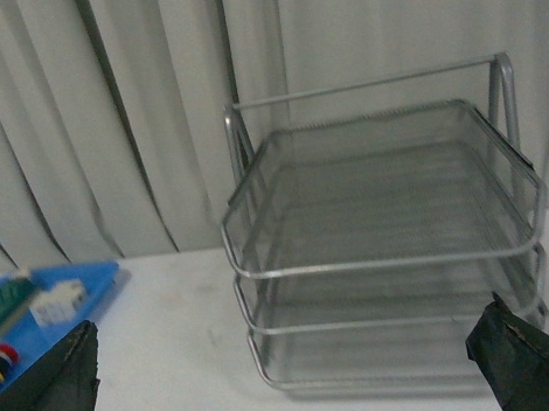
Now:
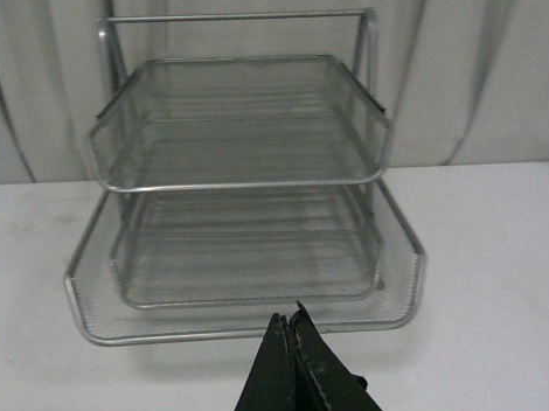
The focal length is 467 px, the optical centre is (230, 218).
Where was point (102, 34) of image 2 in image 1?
[228, 121]
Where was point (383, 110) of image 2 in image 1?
[531, 165]
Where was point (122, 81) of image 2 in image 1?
[249, 159]
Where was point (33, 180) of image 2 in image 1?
[176, 250]
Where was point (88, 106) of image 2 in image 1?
[221, 181]
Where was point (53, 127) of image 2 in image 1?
[191, 202]
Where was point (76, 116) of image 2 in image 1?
[211, 190]
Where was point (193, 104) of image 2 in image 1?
[320, 166]
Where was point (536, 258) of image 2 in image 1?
out of view
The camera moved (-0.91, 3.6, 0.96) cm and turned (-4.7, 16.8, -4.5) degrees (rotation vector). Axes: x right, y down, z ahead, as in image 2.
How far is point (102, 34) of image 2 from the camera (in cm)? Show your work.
Match in image 1: (228, 121)
Lens distortion: small
Corrected for the turn = (228, 121) rotated by (4.7, -16.8, 4.5) degrees = (95, 69)
Disparity in y = 69 − 34 = 35 px
Pixels from centre = 69 − 218 = -149 px
Depth = (focal length × move down − pixels from centre × move ahead) / disparity = (467 × 3.6 − (-149) × 0.96) / 35 = (1681.2 − (-143.04)) / 35 = 1824.24 / 35 = 52.1 cm
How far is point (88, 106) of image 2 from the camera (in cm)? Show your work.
Match in image 1: (221, 181)
Lens distortion: small
Corrected for the turn = (221, 181) rotated by (4.7, -16.8, 4.5) degrees = (83, 133)
Disparity in y = 133 − 106 = 27 px
Pixels from centre = 133 − 218 = -85 px
Depth = (focal length × move down − pixels from centre × move ahead) / disparity = (467 × 3.6 − (-85) × 0.96) / 27 = (1681.2 − (-81.6)) / 27 = 1762.8 / 27 = 65.3 cm
